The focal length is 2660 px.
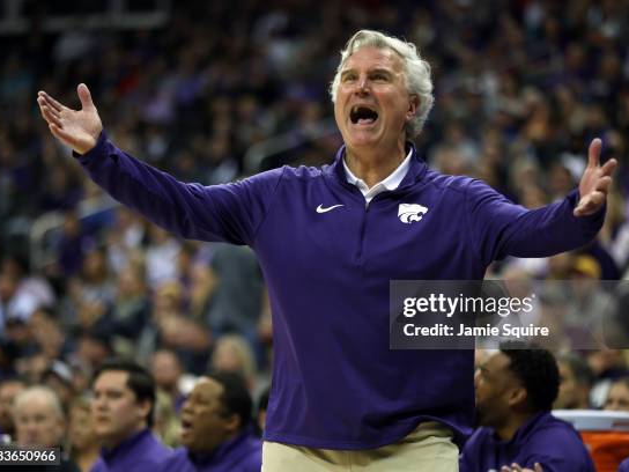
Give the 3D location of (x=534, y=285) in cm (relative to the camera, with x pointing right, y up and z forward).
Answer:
(100, -22, 1207)

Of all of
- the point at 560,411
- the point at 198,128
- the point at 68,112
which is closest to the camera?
the point at 68,112

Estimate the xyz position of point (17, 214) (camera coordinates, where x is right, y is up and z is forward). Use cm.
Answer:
(-318, 23, 2856)

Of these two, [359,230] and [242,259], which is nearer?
[359,230]

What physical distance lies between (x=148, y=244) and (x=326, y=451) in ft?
57.6

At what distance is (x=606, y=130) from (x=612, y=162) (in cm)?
1405

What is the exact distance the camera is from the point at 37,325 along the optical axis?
20556 millimetres

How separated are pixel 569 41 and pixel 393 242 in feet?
61.1

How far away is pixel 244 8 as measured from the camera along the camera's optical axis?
114 ft

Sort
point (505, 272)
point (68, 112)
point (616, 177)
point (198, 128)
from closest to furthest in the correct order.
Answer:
point (68, 112), point (505, 272), point (616, 177), point (198, 128)

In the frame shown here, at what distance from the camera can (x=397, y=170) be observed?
7.43 meters

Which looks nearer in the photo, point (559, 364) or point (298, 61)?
point (559, 364)

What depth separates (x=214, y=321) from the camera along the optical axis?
19.5 meters

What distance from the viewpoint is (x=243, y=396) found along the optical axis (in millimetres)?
11439

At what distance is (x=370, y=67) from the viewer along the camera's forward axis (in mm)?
7468

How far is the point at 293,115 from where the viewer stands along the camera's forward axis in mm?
28267

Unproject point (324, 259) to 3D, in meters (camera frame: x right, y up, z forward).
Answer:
(0.03, -0.06, 7.05)

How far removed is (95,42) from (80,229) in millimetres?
10667

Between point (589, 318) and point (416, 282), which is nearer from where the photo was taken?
point (416, 282)

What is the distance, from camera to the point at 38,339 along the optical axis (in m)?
20.3

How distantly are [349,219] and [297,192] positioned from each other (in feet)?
1.00

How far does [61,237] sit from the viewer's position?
88.3 ft

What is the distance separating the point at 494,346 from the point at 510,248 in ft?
9.93
